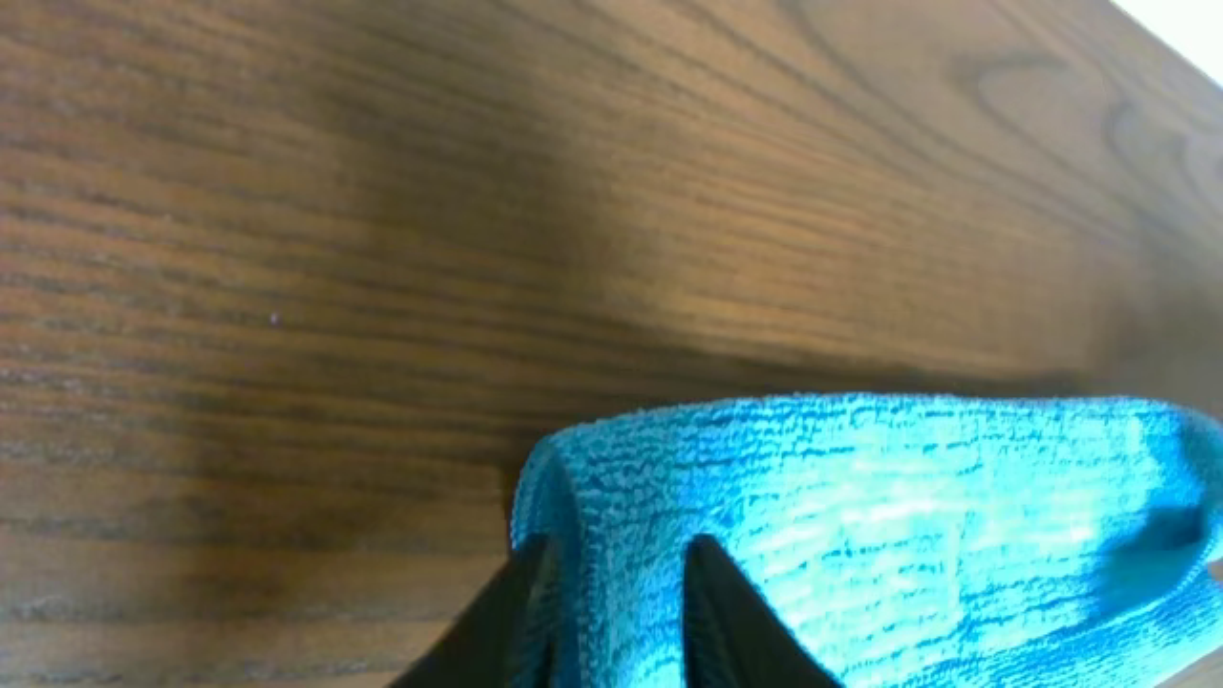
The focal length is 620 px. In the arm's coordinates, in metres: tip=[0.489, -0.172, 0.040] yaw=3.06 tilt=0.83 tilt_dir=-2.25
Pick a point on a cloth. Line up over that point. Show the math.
Cloth: pixel (969, 537)
Going straight down, the gripper lands at: (591, 560)
Gap right in the image: about 0.144 m
Gap up in the image: about -0.004 m
Image right, in the arm's axes = (cos(yaw), sin(yaw)) = (cos(3.06), sin(3.06)) = (-0.997, 0.082)
Image up, in the arm's axes = (-sin(yaw), cos(yaw)) = (-0.082, -0.997)
Move = gap right * image right + gap up * image up = 0.144 * (-0.997, 0.082) + (-0.004) * (-0.082, -0.997) = (-0.143, 0.016) m
New position = tip + move = (0.489, -0.172) + (-0.143, 0.016) = (0.346, -0.156) m
Length of the move = sqrt((-0.143)^2 + 0.016^2) = 0.144 m
Lined up before moving (within 0.02 m)? 0.144 >= 0.02, so no
